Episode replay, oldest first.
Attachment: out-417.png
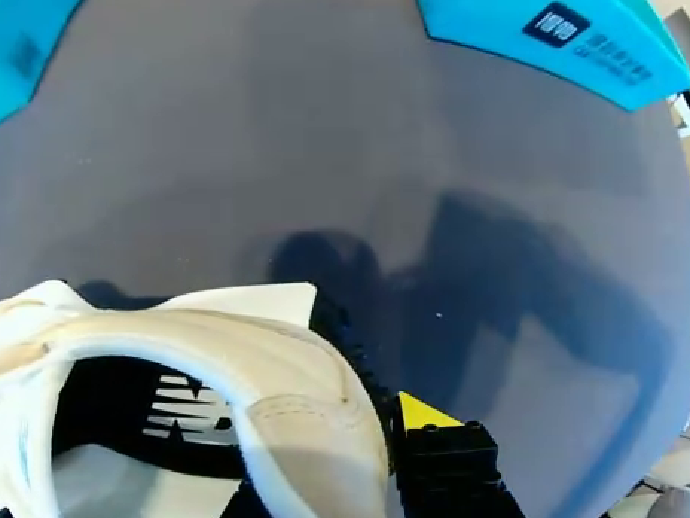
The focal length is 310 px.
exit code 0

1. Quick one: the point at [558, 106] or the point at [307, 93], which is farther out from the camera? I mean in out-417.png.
I'd go with the point at [558, 106].
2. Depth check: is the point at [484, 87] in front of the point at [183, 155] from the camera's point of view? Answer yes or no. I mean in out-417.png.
No.
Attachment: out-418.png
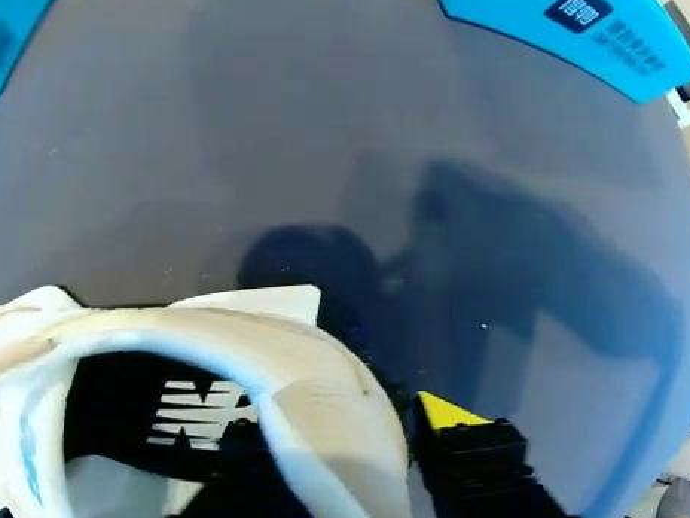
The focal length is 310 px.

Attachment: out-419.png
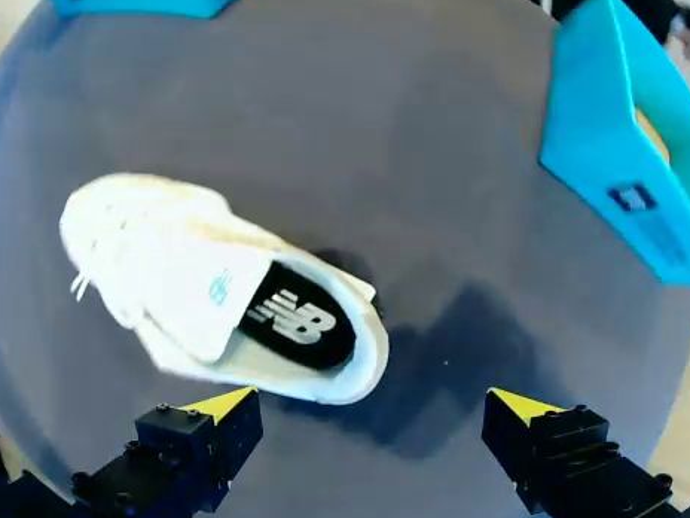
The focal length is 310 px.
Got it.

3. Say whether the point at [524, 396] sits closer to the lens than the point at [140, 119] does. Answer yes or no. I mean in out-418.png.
No.
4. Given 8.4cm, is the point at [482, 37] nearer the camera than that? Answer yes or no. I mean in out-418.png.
No.
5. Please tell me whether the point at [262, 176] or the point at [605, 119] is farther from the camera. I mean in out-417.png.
The point at [605, 119], by depth.
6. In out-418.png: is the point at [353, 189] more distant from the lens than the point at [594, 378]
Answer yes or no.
No.
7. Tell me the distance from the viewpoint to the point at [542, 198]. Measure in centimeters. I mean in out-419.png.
The depth is 29.6cm.
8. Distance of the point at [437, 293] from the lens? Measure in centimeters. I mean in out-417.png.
21.2cm, roughly.
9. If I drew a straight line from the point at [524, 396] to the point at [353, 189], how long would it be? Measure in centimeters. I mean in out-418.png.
Somewhere around 17.6cm.
